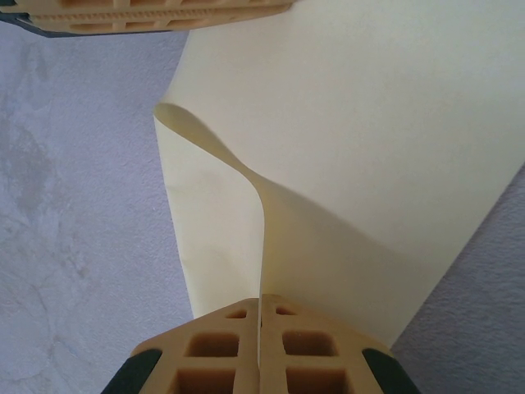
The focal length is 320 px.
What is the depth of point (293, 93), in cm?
8.9
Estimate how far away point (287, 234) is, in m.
0.091
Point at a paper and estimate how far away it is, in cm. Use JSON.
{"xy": [369, 123], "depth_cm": 7.9}
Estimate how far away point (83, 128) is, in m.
0.141
